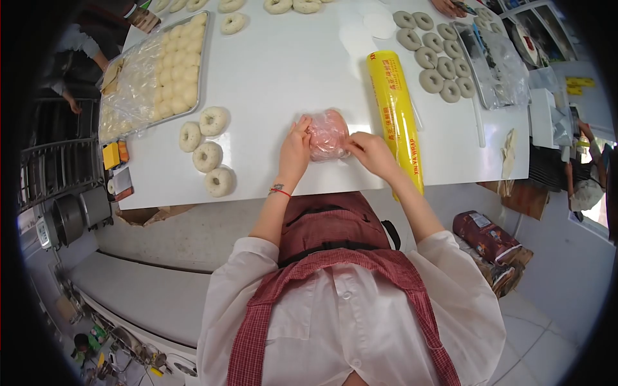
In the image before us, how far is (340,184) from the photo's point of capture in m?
0.590

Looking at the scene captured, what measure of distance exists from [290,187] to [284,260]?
0.161 meters

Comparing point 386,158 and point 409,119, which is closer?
point 386,158

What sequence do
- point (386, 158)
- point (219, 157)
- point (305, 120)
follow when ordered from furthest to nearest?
point (219, 157), point (305, 120), point (386, 158)

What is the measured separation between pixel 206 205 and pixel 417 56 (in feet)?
4.951

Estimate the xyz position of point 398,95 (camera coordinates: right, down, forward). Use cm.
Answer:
(19.7, -25.3, 42.6)

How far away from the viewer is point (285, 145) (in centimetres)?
42.6

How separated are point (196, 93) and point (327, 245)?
0.547 meters

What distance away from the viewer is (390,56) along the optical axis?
39.7cm

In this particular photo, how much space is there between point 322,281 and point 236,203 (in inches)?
48.35

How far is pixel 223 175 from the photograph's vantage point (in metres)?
0.500

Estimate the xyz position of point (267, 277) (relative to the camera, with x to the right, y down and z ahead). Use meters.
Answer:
(-0.087, 0.136, 0.300)

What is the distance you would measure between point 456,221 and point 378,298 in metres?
1.773

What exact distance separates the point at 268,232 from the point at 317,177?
248 mm

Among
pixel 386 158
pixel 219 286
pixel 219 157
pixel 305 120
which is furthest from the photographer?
pixel 219 157

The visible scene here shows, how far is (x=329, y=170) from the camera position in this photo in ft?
1.863

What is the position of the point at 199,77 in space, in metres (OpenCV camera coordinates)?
(-0.355, -0.346, 0.423)

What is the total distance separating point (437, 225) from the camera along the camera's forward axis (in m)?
0.344

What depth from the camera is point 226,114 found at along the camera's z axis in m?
0.472

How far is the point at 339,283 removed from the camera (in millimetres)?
239

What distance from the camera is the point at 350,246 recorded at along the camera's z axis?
0.389 m
